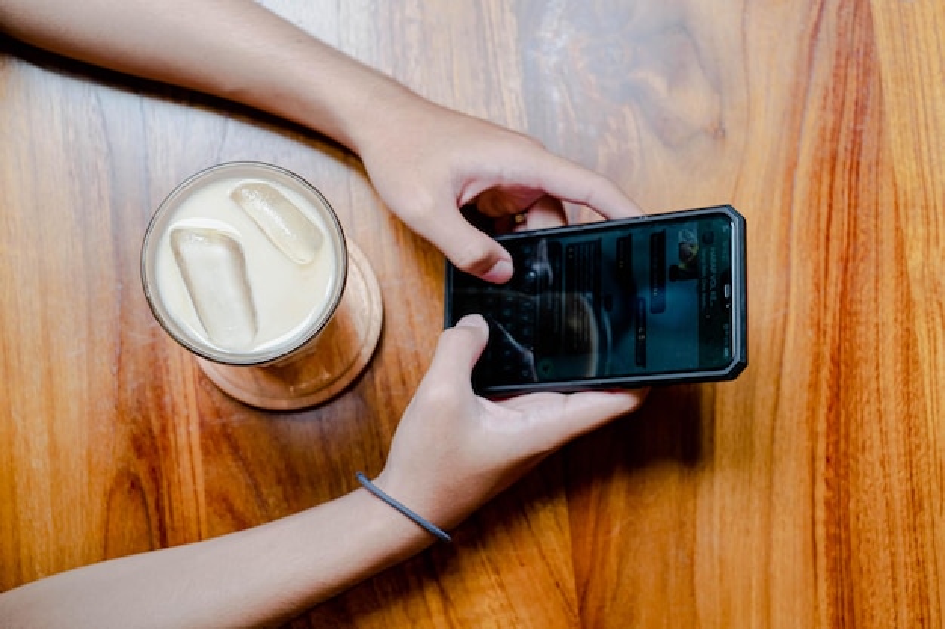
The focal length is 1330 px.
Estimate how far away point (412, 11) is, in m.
0.768
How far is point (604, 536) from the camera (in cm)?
74.0
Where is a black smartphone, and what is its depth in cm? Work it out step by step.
Position in the image: (612, 305)
Edges: (449, 326), (744, 281)
Size in the image = √((744 - 449)² + (326 - 281)²) = 298 px
Actual size ≈ 15.8 cm
Distance from the camera = focal length × actual size / size in the image = 1330 × 15.8 / 298 = 70.5 cm
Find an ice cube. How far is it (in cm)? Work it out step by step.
Position in the image: (216, 284)
Edges: (192, 227), (243, 349)
Size in the image = √((243 - 192)² + (349 - 227)²) = 132 px
Actual size ≈ 6.7 cm
Distance from the camera = focal length × actual size / size in the image = 1330 × 6.7 / 132 = 67.5 cm
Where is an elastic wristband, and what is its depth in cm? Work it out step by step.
Position in the image: (403, 509)
Edges: (355, 475), (452, 540)
Size in the image = √((452 - 355)² + (540 - 475)²) = 117 px
Actual size ≈ 6.1 cm
Distance from the camera = focal length × actual size / size in the image = 1330 × 6.1 / 117 = 69.3 cm
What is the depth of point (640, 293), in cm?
69.9
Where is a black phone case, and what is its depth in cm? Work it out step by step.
Position in the image: (637, 377)
Edges: (447, 326), (746, 296)
Size in the image = √((746 - 447)² + (326 - 296)²) = 301 px
Actual size ≈ 15.0 cm
Distance from the camera = focal length × actual size / size in the image = 1330 × 15.0 / 301 = 66.3 cm
